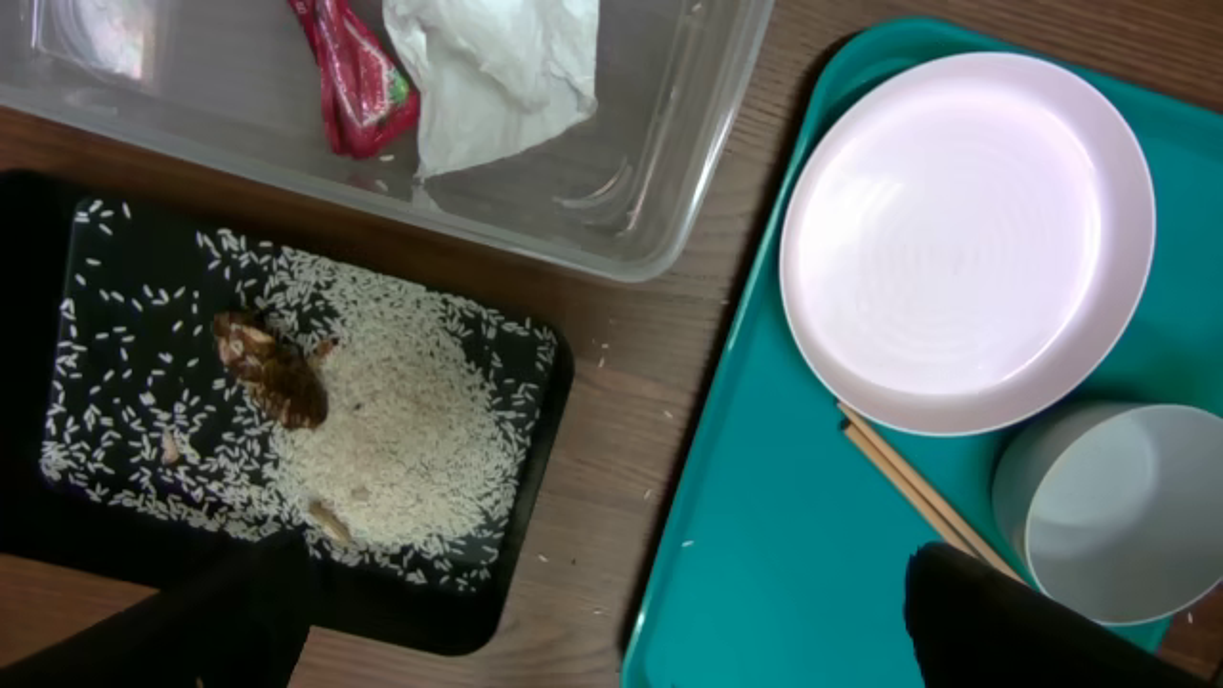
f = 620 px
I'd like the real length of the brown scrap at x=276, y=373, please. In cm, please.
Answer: 7.3 cm
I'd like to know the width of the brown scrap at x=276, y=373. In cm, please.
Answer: 3.1 cm
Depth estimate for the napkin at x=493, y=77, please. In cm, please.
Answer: 27.0 cm
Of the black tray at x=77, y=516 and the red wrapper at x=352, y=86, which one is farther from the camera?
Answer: the black tray
